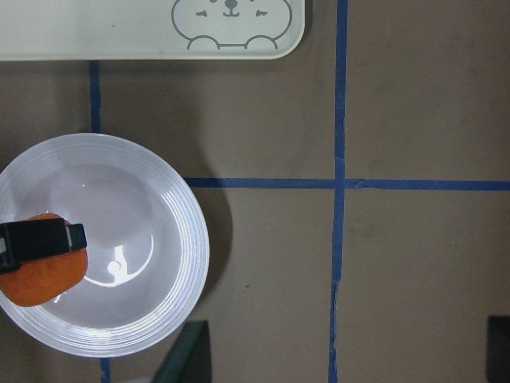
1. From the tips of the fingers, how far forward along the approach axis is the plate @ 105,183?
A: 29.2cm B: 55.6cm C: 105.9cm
A
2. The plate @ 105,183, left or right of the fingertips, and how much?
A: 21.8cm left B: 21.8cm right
A
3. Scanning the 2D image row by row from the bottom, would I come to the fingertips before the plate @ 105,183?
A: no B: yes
B
